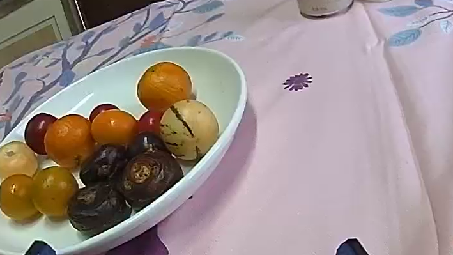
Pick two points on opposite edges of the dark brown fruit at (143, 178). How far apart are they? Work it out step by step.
Physical size ≈ 4.0 cm
Edge pixels: (123, 195), (172, 156)
Apparent size = √((172 − 123)² + (195 − 156)²) = 63 px
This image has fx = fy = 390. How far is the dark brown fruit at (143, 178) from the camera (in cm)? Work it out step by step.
Distance from the camera = focal length × physical size ÷ apparent size = 390 × 4.0 ÷ 63 = 24.8 cm
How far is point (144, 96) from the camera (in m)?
0.332
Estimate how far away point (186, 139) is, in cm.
25.9
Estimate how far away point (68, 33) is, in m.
1.220
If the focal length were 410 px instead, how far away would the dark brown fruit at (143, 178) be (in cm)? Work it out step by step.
Distance from the camera = focal length × physical size ÷ apparent size = 410 × 4.0 ÷ 63 = 26.0 cm
